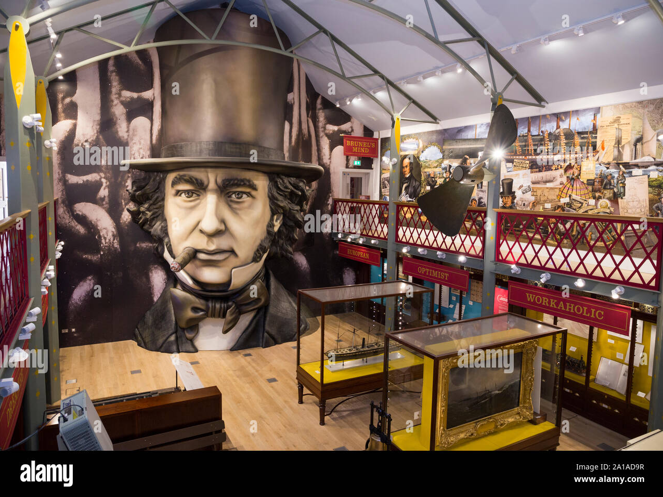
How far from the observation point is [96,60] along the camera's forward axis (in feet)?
29.6

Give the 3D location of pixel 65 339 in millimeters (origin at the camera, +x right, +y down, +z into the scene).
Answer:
(-6689, 2279, 11379)

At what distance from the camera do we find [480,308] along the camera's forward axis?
10.5 metres

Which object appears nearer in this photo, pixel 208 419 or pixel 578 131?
pixel 208 419

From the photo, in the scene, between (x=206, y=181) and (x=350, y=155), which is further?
(x=350, y=155)

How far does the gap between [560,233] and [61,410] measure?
9257 mm

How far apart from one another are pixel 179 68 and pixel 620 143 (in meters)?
9.55

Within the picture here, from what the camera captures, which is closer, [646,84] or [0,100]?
[646,84]

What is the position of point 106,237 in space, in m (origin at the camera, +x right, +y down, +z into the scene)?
(-5.66, -0.27, 11.42)

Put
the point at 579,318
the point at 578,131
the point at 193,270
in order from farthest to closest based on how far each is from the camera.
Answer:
the point at 193,270, the point at 578,131, the point at 579,318

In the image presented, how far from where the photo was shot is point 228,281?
1089 centimetres

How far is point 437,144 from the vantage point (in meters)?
12.4

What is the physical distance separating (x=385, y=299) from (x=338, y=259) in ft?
6.64

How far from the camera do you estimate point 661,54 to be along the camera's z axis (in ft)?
24.5

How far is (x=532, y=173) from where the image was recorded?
991 centimetres

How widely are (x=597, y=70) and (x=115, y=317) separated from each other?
12.1 metres

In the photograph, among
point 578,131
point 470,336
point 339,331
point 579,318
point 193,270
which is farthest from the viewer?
point 339,331

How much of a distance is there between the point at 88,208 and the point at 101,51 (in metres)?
3.75

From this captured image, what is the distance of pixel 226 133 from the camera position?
10528 millimetres

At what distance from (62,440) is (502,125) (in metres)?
5.25

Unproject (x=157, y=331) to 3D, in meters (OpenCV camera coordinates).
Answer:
(-4.42, 2.11, 11.50)

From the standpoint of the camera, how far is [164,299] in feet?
38.5

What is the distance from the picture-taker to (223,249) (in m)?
10.6
